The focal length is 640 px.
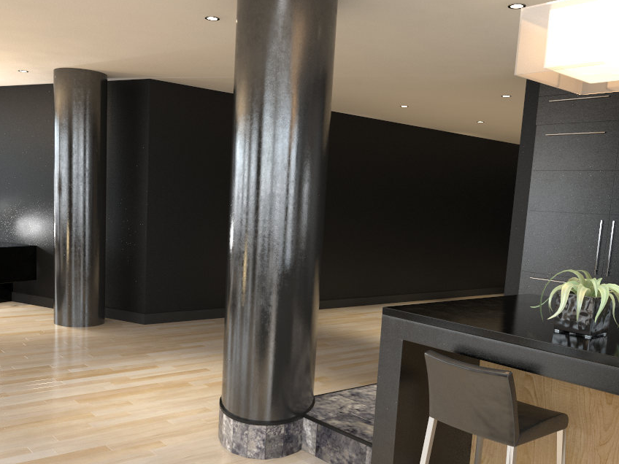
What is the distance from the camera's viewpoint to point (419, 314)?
264cm

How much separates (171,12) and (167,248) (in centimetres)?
339

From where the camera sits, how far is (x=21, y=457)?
345cm

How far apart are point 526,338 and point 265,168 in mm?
1804

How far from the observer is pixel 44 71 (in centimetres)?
712

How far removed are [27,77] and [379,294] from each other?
564cm

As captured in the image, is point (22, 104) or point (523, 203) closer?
point (523, 203)

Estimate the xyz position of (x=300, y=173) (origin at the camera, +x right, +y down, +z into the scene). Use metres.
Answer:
(-0.05, -0.32, 3.63)

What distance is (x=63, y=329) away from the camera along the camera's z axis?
679cm

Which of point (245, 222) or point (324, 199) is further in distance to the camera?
point (324, 199)

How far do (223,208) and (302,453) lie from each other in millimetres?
4570

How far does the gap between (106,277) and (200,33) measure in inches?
140

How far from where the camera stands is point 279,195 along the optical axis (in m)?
3.58

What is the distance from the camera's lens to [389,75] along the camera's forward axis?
6.39 metres

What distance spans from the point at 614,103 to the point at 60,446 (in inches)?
184

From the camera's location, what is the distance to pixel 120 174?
742 cm

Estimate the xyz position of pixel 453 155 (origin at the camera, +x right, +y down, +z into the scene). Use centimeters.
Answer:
(236, -123, 1080)

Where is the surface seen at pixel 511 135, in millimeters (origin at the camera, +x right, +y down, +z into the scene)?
(3255, -1543, 10723)

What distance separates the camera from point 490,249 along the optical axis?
11.7 metres

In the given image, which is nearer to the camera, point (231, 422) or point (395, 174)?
point (231, 422)

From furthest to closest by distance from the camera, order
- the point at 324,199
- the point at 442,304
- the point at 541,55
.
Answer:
1. the point at 324,199
2. the point at 442,304
3. the point at 541,55

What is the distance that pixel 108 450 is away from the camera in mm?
3624

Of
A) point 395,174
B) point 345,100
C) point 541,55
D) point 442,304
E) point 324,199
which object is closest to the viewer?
point 541,55
